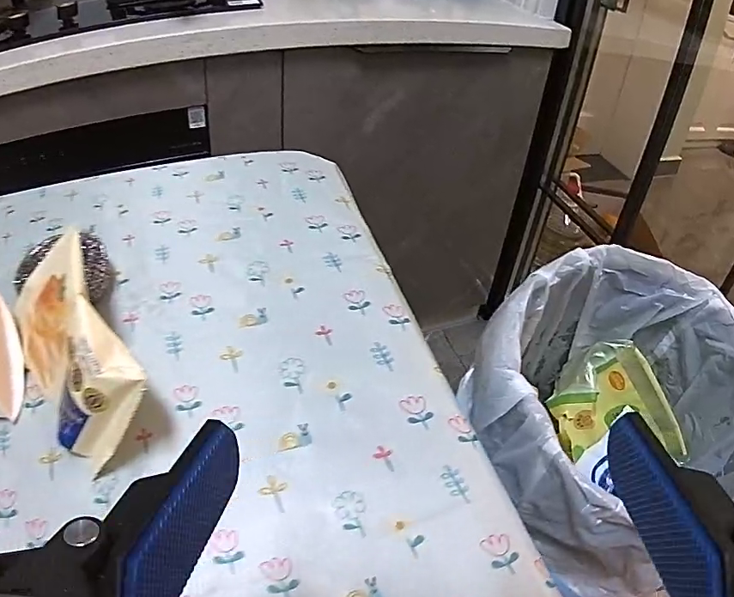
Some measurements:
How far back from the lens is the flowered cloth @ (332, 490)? around 26.7 centimeters
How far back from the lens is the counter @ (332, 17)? around 71.6 centimeters
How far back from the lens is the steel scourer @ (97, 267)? around 34.1 centimeters
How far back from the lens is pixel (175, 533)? around 8.4 centimeters
